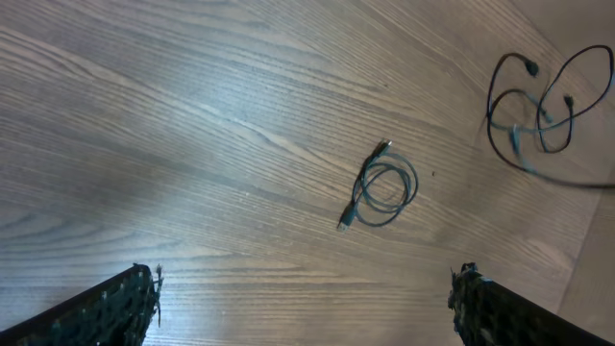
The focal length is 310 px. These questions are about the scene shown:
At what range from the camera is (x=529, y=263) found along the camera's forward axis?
0.712 m

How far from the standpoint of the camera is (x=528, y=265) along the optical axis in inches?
28.08

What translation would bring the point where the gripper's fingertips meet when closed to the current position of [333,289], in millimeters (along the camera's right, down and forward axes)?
(41, 147, 388)

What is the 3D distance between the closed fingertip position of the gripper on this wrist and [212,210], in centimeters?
31.1

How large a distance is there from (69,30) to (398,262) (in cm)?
53.5

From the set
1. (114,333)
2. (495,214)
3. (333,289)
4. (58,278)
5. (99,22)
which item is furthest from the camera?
(495,214)

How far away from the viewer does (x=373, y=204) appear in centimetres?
48.9

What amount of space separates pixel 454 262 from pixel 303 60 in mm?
470

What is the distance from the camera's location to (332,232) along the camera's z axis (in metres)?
0.465

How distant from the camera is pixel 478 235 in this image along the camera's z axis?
0.614 metres

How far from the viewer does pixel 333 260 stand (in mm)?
474

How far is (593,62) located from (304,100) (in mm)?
658

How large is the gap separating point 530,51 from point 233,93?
57.7 cm

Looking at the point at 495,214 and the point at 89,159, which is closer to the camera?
the point at 89,159

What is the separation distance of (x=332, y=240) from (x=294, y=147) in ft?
0.506

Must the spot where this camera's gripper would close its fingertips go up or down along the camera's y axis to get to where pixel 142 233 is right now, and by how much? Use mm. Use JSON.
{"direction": "down", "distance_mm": 34}

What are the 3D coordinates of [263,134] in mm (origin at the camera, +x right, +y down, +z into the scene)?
(-56, -50, 395)

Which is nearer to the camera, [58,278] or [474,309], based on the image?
[474,309]

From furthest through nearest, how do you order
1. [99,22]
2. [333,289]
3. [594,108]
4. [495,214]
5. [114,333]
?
[594,108], [495,214], [333,289], [99,22], [114,333]

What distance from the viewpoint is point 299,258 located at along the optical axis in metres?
0.448

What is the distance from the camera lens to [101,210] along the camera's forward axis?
0.332 m

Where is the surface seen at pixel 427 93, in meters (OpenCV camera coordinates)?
(0.190, -0.128, 0.499)

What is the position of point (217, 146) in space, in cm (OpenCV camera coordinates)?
(-10.8, -3.2, 37.3)

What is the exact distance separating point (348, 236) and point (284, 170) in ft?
0.493

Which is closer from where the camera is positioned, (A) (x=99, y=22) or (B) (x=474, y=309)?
(B) (x=474, y=309)

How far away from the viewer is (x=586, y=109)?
0.709 m

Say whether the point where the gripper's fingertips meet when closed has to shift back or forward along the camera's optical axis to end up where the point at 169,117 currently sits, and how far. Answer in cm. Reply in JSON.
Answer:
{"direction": "forward", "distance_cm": 25.0}
